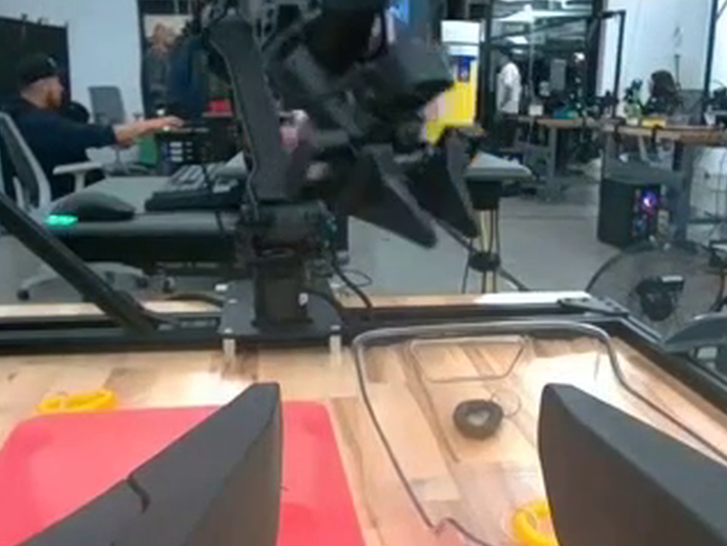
For my depth test, please say which of pixel (262, 317) and pixel (478, 19) is the farther object. Answer in a sentence.
Answer: Pixel (478, 19) lies farther out.
Pixel (258, 235) or pixel (712, 223), which one's closer? Answer in a sentence.
Answer: Pixel (258, 235) is nearer the lens.
Distance of pixel (478, 19) relative to pixel (258, 235), in metres? Answer in a sentence.
Answer: I'd say 0.69 m.
